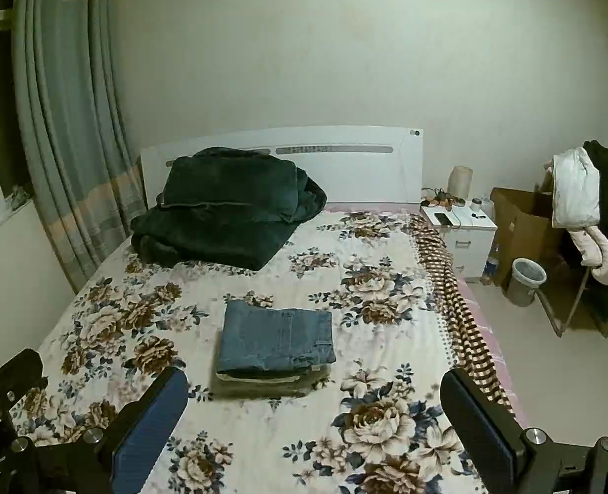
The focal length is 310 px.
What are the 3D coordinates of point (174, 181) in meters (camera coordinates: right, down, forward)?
(-0.638, -0.336, 1.386)

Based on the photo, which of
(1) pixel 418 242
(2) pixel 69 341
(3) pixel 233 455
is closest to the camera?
(3) pixel 233 455

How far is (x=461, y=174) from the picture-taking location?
1687mm

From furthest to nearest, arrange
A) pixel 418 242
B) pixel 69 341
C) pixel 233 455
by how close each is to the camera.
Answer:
pixel 418 242
pixel 69 341
pixel 233 455

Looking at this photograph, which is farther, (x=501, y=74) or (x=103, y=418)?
(x=501, y=74)

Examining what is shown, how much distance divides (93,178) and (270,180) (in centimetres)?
104.1

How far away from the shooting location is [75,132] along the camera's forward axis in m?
1.191

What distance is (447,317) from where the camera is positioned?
3.028 feet

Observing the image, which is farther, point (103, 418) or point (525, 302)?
point (525, 302)

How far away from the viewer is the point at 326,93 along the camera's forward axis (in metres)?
1.569

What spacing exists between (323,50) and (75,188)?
59.70 inches

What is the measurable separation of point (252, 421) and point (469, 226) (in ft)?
4.964

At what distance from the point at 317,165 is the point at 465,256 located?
1040 millimetres

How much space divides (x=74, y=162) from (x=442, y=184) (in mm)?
2160

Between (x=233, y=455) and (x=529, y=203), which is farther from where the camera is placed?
(x=529, y=203)

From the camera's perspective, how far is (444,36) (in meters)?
1.322

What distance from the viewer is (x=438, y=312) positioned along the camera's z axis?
0.952m

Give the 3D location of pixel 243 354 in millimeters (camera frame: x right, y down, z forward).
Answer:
(-147, 256, 688)

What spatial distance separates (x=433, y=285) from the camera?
3.544 feet

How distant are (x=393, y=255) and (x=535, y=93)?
1.565 m

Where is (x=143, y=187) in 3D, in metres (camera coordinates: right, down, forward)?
(-1.093, -0.428, 1.845)

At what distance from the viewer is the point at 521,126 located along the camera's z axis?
4.969 feet

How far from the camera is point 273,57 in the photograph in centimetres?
146.6
